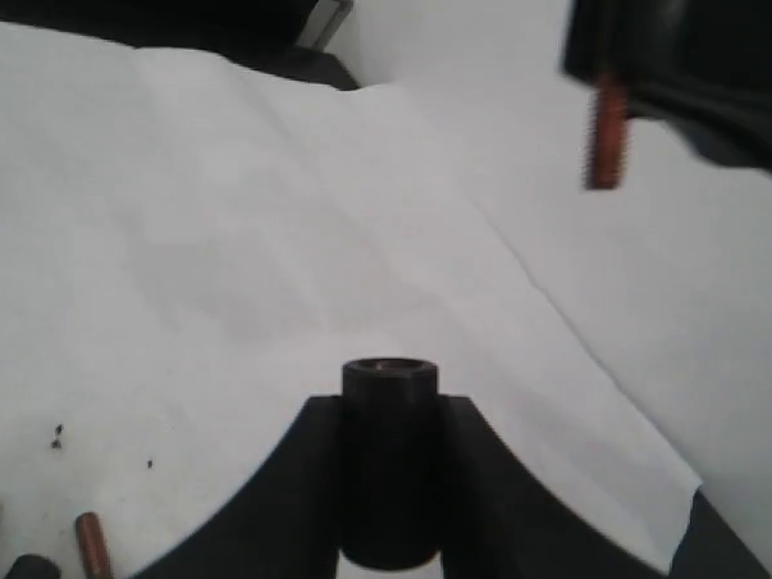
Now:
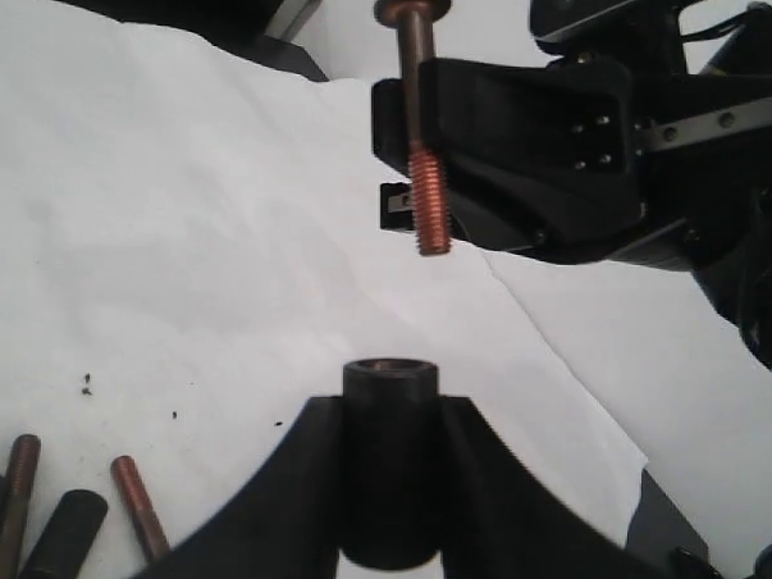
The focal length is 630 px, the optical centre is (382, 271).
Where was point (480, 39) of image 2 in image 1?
[514, 36]
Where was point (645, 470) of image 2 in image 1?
[699, 493]
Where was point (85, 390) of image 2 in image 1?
[55, 442]
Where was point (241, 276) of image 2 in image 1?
[240, 307]
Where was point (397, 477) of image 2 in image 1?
moved
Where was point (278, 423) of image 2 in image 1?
hidden
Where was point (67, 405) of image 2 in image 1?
[34, 461]
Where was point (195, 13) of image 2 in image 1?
[218, 30]
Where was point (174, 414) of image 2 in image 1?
[150, 463]
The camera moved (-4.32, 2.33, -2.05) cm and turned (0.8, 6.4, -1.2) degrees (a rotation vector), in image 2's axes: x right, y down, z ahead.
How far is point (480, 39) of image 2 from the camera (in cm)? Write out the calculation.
Same point in image 1: (514, 36)
Lens distortion: small
Corrected for the turn = (514, 36) rotated by (-0.8, -6.4, 1.2) degrees = (446, 52)
Disparity in x = 446 - 480 = -34 px
Pixels from centre = 446 - 382 = 64 px
Depth = (focal length × move right - pixels from centre × move ahead) / disparity = (630 × (-4.32) - 64 × (-2.05)) / (-34) = (-2721.6 - (-131.2)) / (-34) = -2590.4 / (-34) = 76.2 cm
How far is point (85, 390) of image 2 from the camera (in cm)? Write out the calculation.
Same point in image 1: (55, 442)
Lens distortion: small
Corrected for the turn = (55, 442) rotated by (-0.8, -6.4, 1.2) degrees = (-46, 455)
Disparity in x = -46 - 85 = -131 px
Pixels from centre = -46 - 382 = -428 px
Depth = (focal length × move right - pixels from centre × move ahead) / disparity = (630 × (-4.32) - (-428) × (-2.05)) / (-131) = (-2721.6 - 877.4) / (-131) = -3599 / (-131) = 27.5 cm
